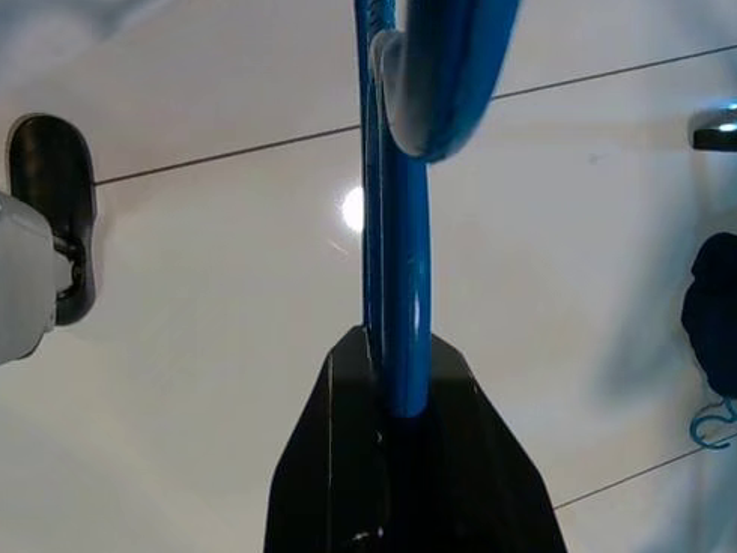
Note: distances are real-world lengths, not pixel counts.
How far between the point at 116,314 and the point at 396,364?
56.0 centimetres

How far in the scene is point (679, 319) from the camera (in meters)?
0.831

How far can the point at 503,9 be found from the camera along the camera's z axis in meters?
0.057

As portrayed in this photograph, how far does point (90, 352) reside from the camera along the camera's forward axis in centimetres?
57.6

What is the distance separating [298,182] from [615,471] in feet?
1.984

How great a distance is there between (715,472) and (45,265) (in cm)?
94.7

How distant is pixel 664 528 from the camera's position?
90.9 centimetres

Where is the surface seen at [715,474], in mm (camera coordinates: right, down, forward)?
(506, 289, 923)

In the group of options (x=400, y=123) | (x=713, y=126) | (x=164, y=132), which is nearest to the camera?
(x=400, y=123)

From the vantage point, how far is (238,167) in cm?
57.9

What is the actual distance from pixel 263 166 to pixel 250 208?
43 mm

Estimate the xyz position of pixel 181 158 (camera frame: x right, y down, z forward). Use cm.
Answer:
(-17.5, -11.0, 56.0)

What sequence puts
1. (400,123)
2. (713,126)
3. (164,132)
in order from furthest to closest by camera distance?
(713,126)
(164,132)
(400,123)

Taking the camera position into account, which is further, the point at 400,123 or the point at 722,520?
the point at 722,520

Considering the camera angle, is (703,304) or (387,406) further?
(703,304)

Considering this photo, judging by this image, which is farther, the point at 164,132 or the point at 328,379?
the point at 164,132

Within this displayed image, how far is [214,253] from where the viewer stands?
592 mm

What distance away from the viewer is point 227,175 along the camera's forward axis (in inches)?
22.76

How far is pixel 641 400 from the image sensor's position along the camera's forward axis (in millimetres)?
849

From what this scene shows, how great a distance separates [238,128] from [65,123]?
0.151 metres

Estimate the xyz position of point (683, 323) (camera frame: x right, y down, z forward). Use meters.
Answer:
(0.420, 0.063, 0.837)

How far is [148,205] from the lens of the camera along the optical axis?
56.2cm
